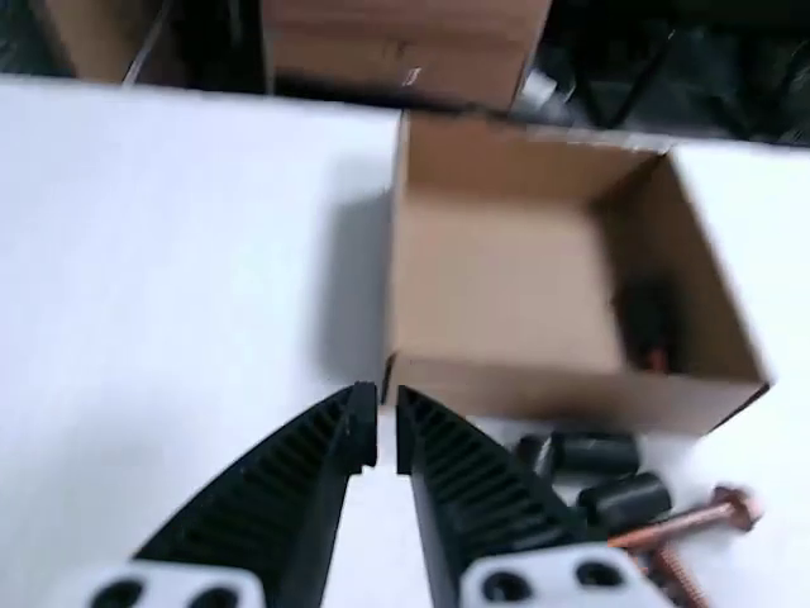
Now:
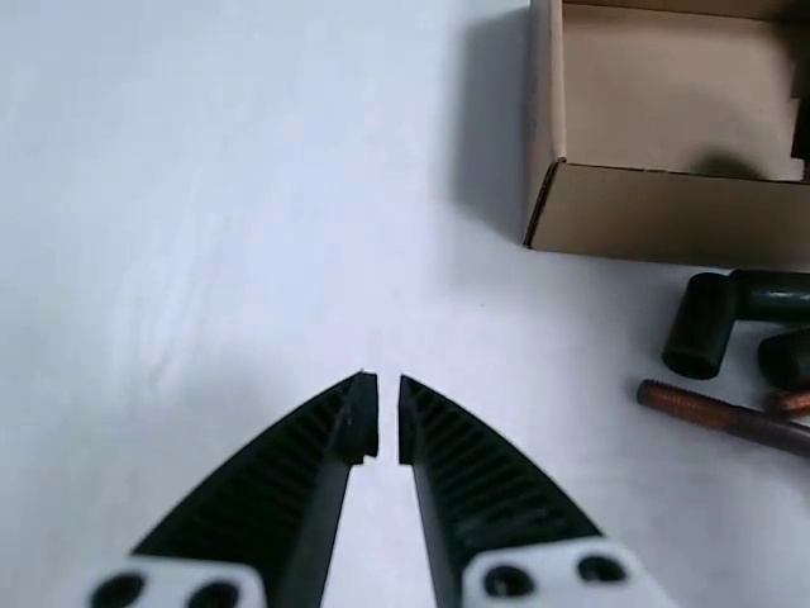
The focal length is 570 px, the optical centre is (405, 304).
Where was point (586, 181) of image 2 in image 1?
[421, 365]
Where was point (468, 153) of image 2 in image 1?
[335, 321]
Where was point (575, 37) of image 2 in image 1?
[427, 214]
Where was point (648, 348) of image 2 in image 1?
hidden
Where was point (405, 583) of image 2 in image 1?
out of view
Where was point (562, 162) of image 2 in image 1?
[399, 352]
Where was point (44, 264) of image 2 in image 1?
out of view
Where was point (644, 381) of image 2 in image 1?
hidden
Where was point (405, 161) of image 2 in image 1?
[277, 330]
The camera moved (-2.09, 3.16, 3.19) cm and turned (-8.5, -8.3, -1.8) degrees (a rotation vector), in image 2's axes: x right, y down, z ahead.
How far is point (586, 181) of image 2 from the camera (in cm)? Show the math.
Same point in image 1: (421, 365)
Lens distortion: small
With the camera's turn undone = (421, 365) rotated by (8.5, 8.3, 1.8) degrees = (504, 282)
Parallax in y = 282 - 181 = 101 px
Pixels from centre = 282 - 304 = -22 px
Depth = (focal length · move down - pixels from centre · move ahead) / parallax = (570 · 3.16 - (-22) · 3.19) / 101 = (1801.2 - (-70.18)) / 101 = 1871.38 / 101 = 18.5 cm
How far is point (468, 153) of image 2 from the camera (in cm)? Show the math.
Same point in image 1: (335, 321)
Lens distortion: small
With the camera's turn undone = (335, 321) rotated by (8.5, 8.3, 1.8) degrees = (419, 235)
Parallax in y = 235 - 153 = 82 px
Pixels from centre = 235 - 304 = -69 px
Depth = (focal length · move down - pixels from centre · move ahead) / parallax = (570 · 3.16 - (-69) · 3.19) / 82 = (1801.2 - (-220.11)) / 82 = 2021.31 / 82 = 24.7 cm
